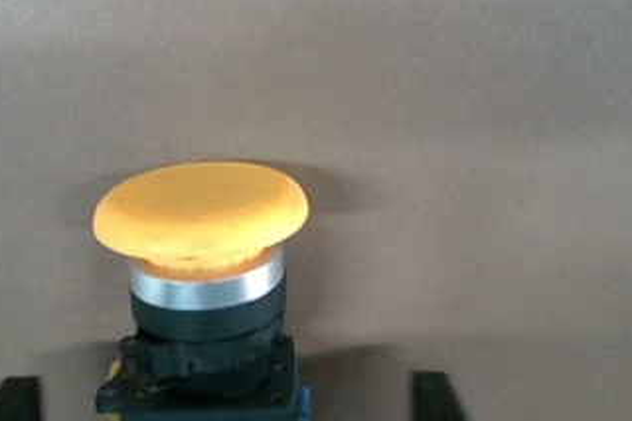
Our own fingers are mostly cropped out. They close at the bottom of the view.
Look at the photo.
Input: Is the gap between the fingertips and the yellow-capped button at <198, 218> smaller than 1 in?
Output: Nope.
